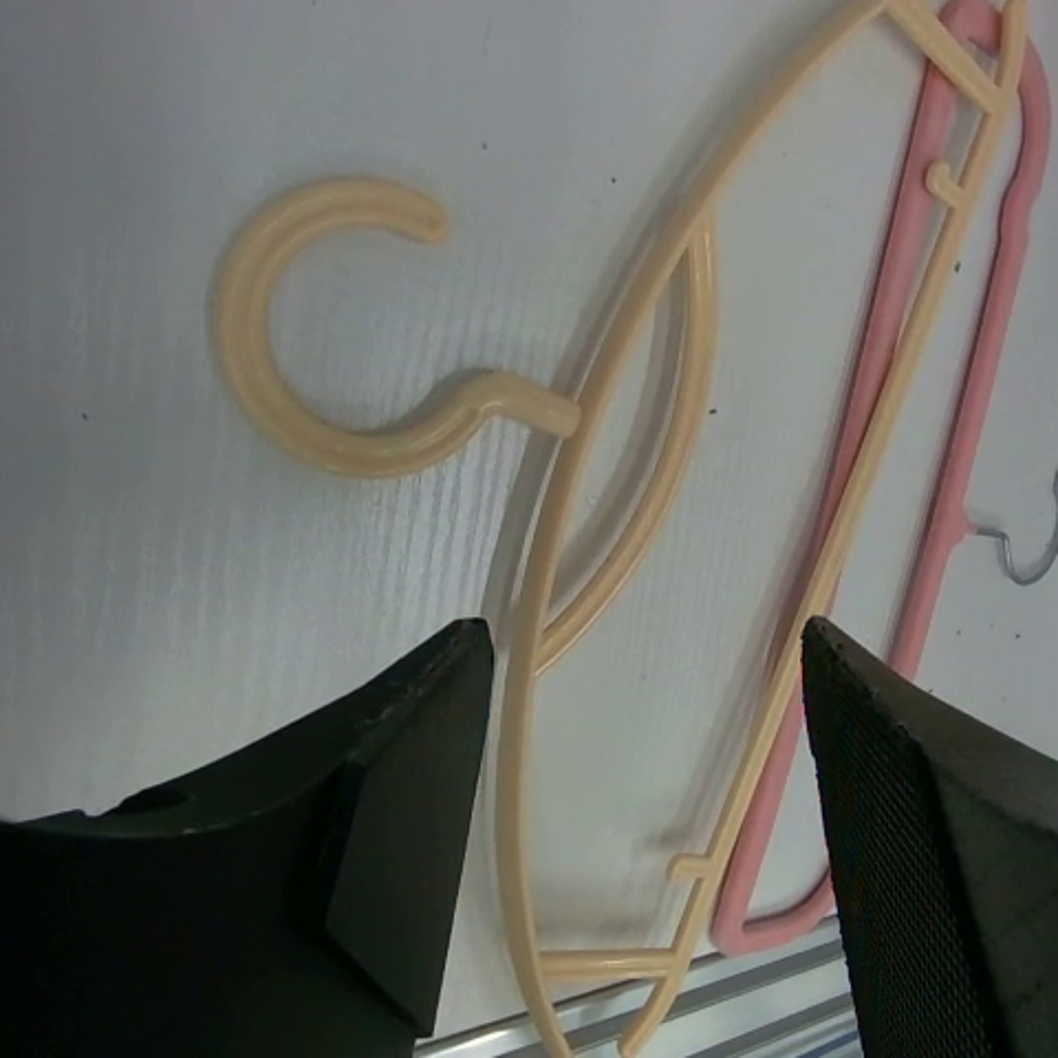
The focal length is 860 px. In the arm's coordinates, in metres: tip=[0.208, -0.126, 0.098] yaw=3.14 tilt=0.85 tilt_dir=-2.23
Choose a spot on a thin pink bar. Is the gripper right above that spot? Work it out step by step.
Thin pink bar: at (946, 534)
Spot straight below the gripper: (443, 541)
Gap right in the picture ≈ 0.199 m
Gap up in the picture ≈ -0.026 m
Picture right, in the arm's axes = (cos(yaw), sin(yaw)) = (cos(3.14), sin(3.14)) = (-1.000, 0.002)
Picture up, in the arm's axes = (-sin(yaw), cos(yaw)) = (-0.002, -1.000)
Move = gap right × picture right + gap up × picture up = 0.199 × (-1.000, 0.002) + (-0.026) × (-0.002, -1.000) = (-0.199, 0.026) m
New position = tip + move = (0.208, -0.126) + (-0.199, 0.026) = (0.009, -0.100) m
Length of the move = √((-0.199)² + 0.026²) = 0.201 m
Lined up (within 0.02 m)? 0.201 ≥ 0.02, so no
